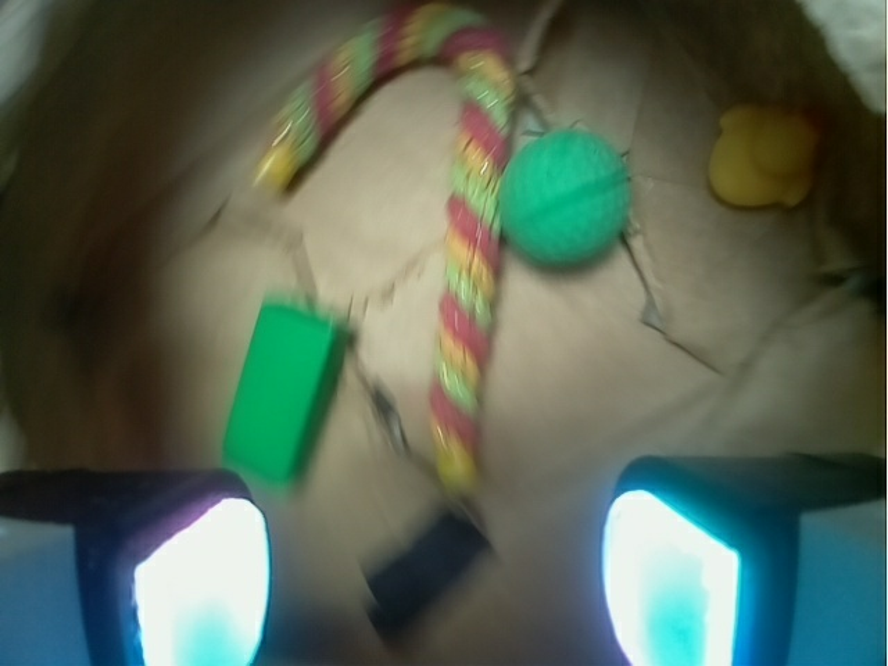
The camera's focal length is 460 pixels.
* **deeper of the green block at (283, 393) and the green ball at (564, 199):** The green block.
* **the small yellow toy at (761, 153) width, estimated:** 3.0 cm.
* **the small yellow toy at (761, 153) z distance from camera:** 13.3 cm.
